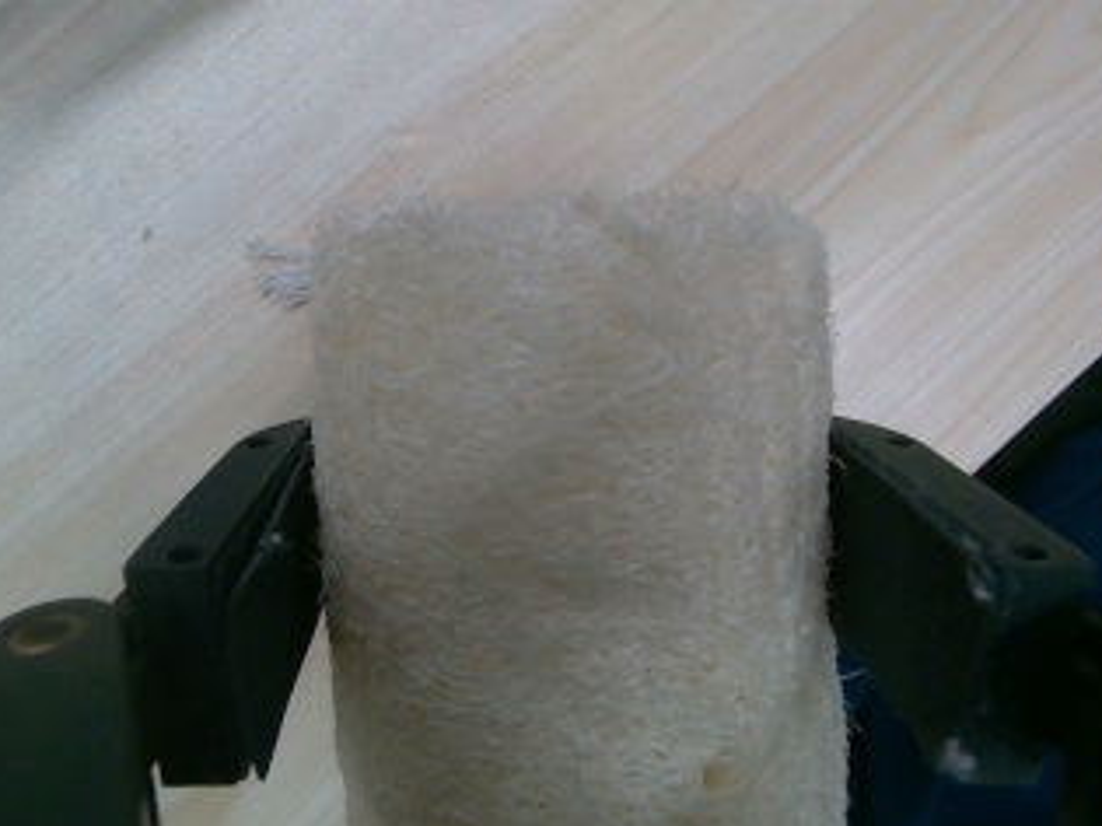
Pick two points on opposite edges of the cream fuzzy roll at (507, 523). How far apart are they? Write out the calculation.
Physical size ≈ 5.6 cm
Opposite edges: (325, 530), (825, 511)
Size in pixels = √((825 - 325)² + (530 - 511)²) = 500 px
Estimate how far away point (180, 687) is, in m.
0.067
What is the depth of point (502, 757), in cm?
7.8
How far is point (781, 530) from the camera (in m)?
0.081
